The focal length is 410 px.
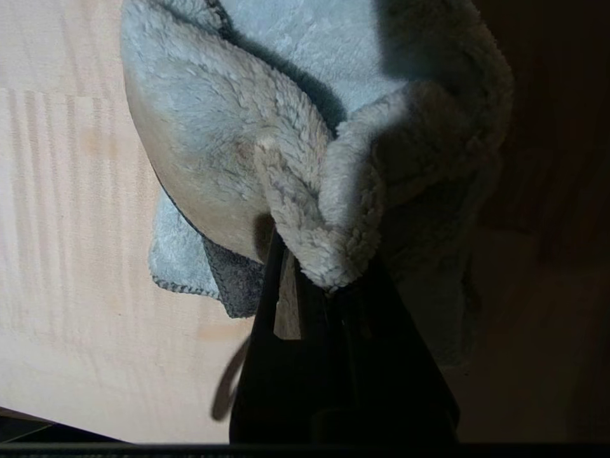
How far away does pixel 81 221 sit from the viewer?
0.194 meters

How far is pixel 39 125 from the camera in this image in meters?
0.178

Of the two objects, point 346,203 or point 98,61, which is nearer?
point 346,203

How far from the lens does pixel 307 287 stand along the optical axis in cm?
9.4

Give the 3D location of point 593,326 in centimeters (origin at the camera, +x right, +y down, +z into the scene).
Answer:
(11.3, 3.8, 16.5)

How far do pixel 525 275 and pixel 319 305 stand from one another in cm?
11.0

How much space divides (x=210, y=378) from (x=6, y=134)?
0.509ft

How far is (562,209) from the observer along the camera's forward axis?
14.9 centimetres

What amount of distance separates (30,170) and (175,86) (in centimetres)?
12.3

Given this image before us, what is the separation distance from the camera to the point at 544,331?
0.558ft

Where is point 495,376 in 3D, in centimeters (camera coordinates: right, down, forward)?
(8.3, 6.5, 18.3)

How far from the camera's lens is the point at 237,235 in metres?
0.135

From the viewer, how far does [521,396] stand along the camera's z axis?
184 mm

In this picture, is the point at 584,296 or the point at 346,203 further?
the point at 584,296

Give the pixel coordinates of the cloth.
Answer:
(286, 140)

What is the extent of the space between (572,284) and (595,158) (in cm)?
4.9

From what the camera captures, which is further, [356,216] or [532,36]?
[532,36]

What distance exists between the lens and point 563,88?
0.440 ft
